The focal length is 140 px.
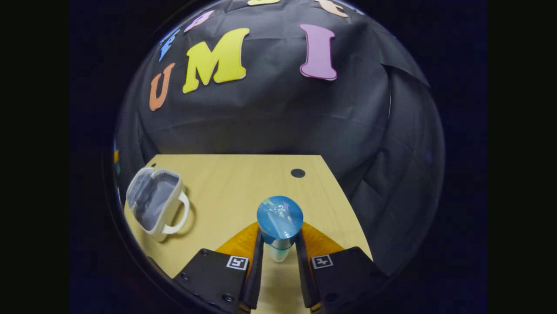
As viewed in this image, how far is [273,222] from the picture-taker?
0.092 m

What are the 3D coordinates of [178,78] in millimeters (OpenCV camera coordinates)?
(-471, -501, 424)

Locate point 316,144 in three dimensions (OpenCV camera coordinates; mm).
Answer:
(193, -138, 648)

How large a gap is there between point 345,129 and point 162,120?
0.918 m

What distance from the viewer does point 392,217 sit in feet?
2.039

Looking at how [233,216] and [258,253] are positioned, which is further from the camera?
[233,216]

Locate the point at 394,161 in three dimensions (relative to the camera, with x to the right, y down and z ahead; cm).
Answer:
(66.4, -5.7, 59.5)

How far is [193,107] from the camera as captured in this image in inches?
20.65

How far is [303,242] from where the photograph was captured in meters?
0.090

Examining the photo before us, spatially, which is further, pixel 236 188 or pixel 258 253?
pixel 236 188

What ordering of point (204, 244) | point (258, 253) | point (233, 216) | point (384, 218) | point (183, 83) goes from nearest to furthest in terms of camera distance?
point (258, 253)
point (204, 244)
point (233, 216)
point (183, 83)
point (384, 218)

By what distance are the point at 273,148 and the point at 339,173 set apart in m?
0.413

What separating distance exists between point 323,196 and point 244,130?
44.4cm

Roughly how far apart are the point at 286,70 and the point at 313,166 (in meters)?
0.458

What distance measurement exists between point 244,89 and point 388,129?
77.0cm

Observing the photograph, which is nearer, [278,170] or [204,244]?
[204,244]

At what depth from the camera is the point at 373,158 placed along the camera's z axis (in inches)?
28.21

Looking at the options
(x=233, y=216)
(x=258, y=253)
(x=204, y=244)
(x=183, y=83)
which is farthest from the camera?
(x=183, y=83)

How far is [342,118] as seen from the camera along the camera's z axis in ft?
1.872

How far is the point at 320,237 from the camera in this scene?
0.096 metres

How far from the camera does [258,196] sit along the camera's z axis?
40.8cm

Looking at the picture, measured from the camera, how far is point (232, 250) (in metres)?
0.080

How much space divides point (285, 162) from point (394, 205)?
730 mm
